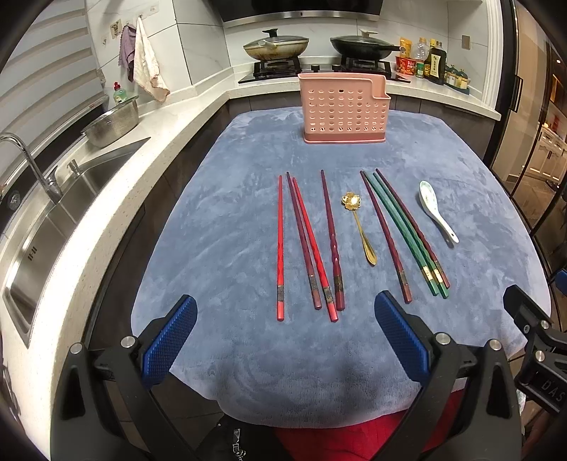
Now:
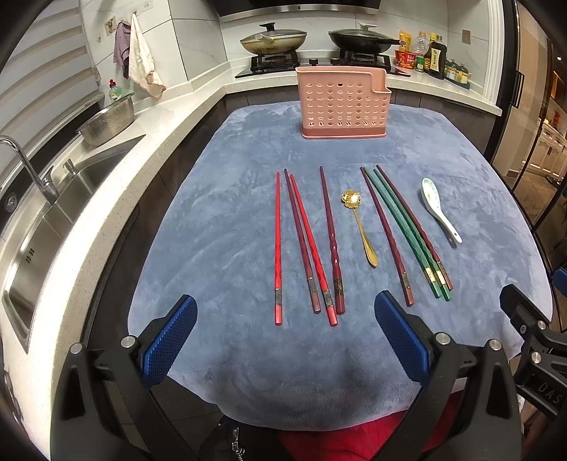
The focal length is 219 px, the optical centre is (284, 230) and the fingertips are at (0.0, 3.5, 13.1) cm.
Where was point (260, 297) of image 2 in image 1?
[263, 294]
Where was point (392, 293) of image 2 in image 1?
[392, 292]
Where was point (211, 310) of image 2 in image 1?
[214, 306]
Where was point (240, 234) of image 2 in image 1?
[244, 232]
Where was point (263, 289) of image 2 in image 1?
[266, 286]
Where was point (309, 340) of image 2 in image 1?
[310, 334]
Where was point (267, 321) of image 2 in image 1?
[269, 315]
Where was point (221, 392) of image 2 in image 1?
[223, 385]
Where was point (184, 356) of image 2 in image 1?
[188, 349]
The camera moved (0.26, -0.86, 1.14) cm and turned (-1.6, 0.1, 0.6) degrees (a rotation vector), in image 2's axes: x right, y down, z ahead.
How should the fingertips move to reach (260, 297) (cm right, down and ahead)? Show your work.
Match in image 1: (263, 294)
Lens distortion: too large to triangulate
Depth ≈ 23.1 cm
Right of the camera ≈ -2.6 cm
Down from the camera ≈ 7.4 cm
Offset = (right, down, depth) - fingertips = (-2.6, 7.4, 23.1) - (0.0, 3.5, 13.1) = (-2.6, 3.9, 10.0) cm
Between the fingers? no
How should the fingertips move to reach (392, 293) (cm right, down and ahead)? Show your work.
Match in image 1: (392, 292)
Lens distortion: too large to triangulate
Depth ≈ 21.2 cm
Right of the camera ≈ 12.0 cm
Down from the camera ≈ 7.0 cm
Offset = (right, down, depth) - fingertips = (12.0, 7.0, 21.2) - (0.0, 3.5, 13.1) = (12.0, 3.5, 8.1) cm
Between the fingers? no
